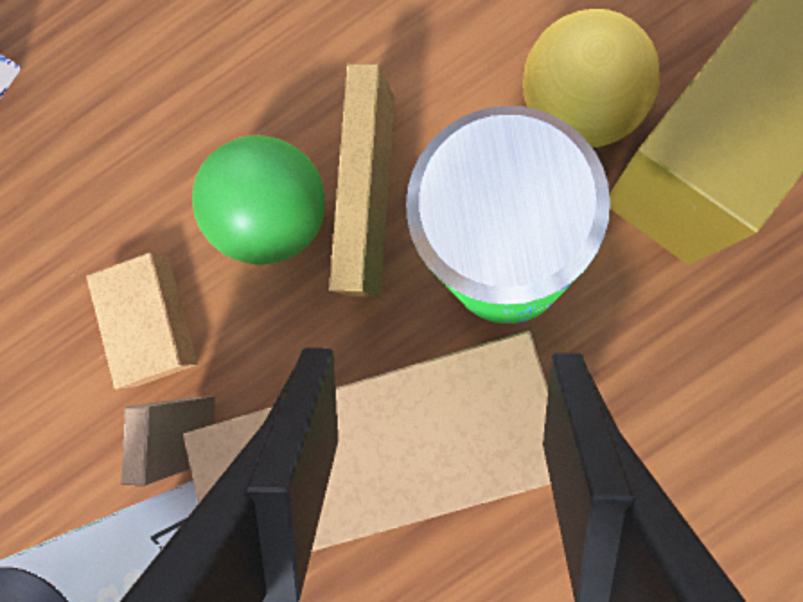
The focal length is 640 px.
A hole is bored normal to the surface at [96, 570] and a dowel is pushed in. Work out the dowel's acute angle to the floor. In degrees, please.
About 0°

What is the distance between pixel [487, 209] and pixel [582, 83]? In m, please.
About 0.110 metres

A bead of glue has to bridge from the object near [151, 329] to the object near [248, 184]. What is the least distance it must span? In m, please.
About 0.033 metres

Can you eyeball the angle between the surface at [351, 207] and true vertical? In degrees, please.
About 90°

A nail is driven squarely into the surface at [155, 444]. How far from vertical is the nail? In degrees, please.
About 89°

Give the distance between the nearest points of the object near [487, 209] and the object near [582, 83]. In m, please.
About 0.029 metres

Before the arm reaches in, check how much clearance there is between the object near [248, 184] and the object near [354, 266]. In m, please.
About 0.009 metres

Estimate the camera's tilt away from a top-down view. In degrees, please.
About 11°

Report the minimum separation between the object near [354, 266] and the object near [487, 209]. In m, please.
About 0.032 metres

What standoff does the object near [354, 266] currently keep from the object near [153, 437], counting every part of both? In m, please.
About 0.080 metres

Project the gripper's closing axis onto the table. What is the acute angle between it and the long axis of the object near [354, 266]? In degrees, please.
About 88°

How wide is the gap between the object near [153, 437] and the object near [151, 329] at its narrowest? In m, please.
About 0.014 metres

